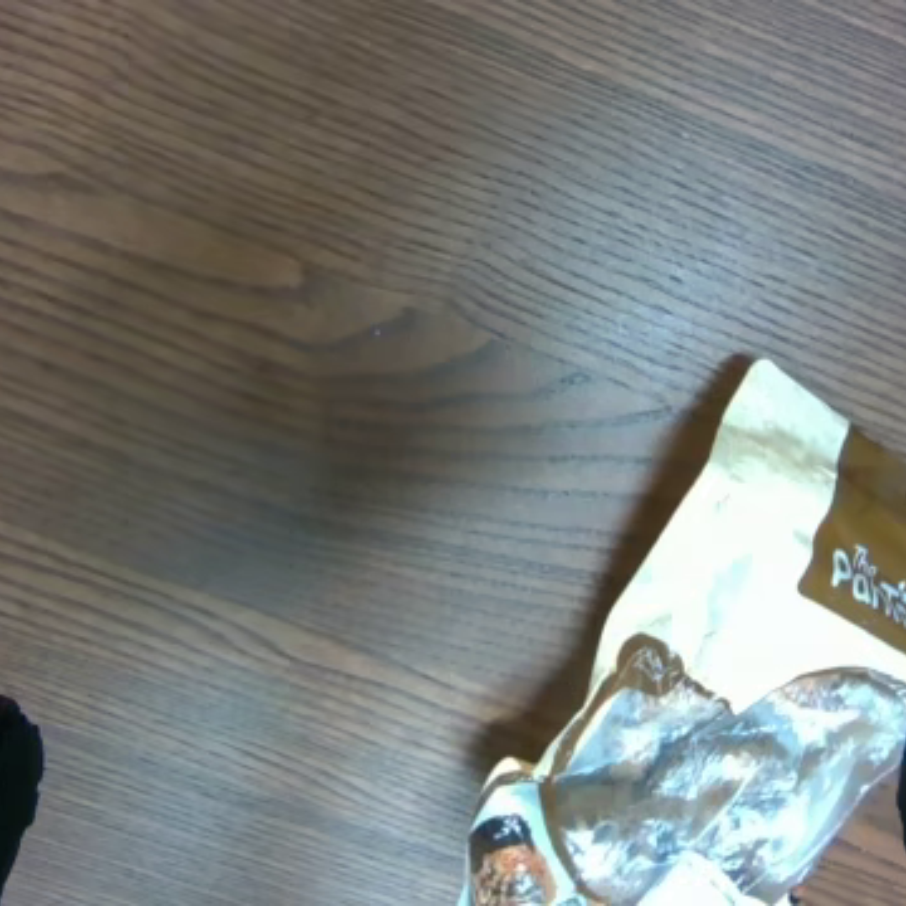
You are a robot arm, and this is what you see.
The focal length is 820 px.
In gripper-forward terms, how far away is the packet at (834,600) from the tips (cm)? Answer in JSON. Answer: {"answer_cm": 14.7}
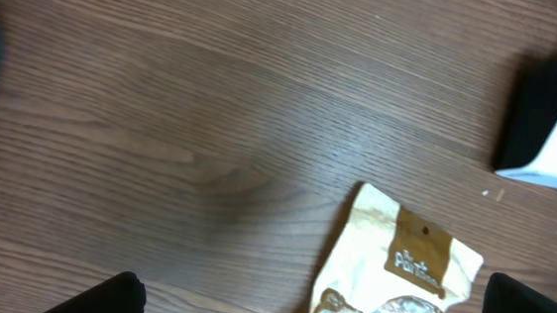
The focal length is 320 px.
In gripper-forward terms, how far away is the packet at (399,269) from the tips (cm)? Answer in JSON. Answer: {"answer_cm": 14.8}
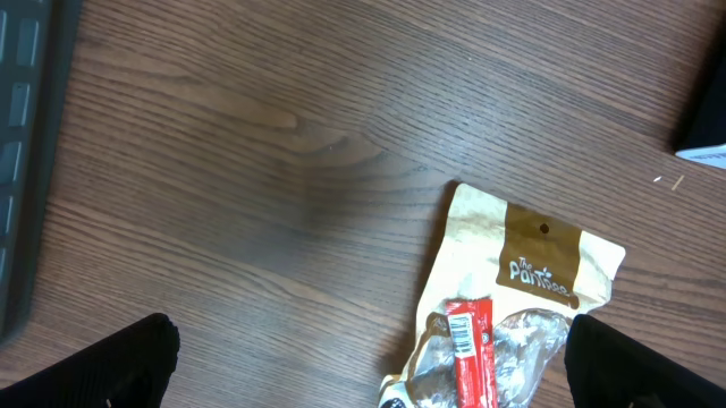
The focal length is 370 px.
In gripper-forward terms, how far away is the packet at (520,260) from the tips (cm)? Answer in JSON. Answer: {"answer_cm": 14.9}
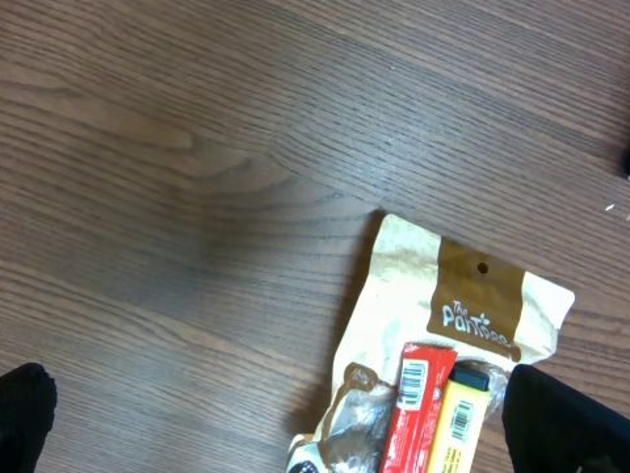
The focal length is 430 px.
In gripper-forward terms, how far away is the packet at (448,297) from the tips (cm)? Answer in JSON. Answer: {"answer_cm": 15.0}
